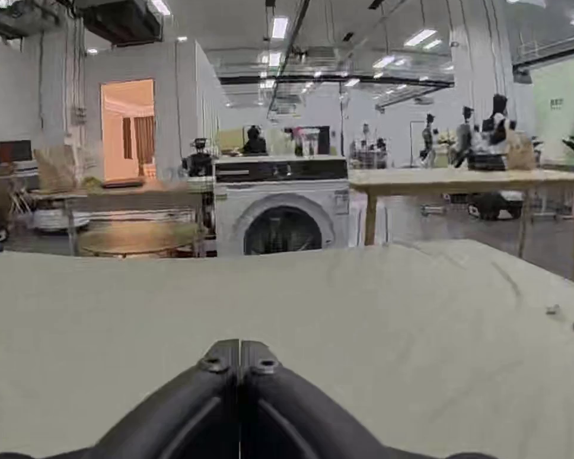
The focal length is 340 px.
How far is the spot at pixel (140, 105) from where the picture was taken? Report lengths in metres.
6.27

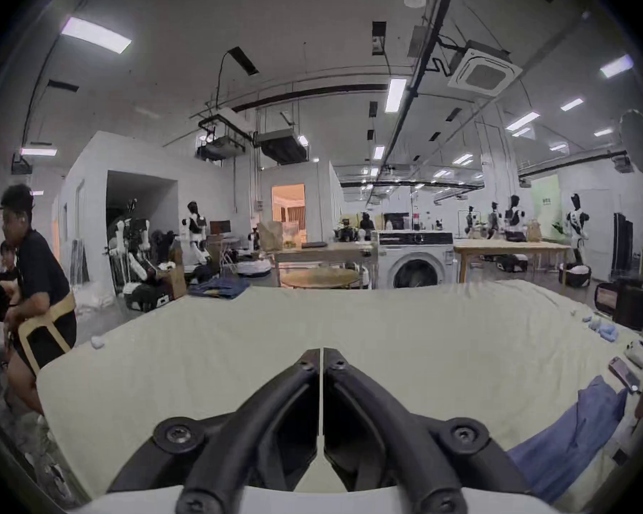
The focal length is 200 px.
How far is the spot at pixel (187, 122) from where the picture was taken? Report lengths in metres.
4.29

